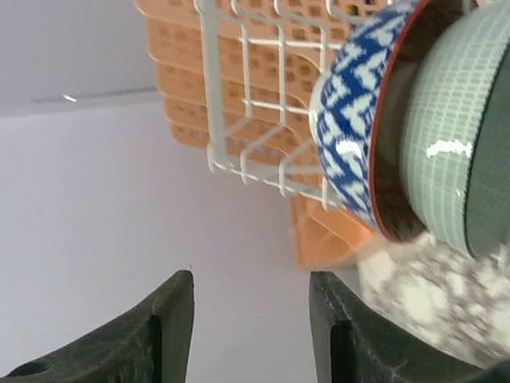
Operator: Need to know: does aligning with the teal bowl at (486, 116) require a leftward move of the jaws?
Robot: No
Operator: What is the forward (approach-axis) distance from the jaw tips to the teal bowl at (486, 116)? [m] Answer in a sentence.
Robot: Projected onto the approach axis, the distance from the fingertips to the teal bowl at (486, 116) comes to 0.041m.
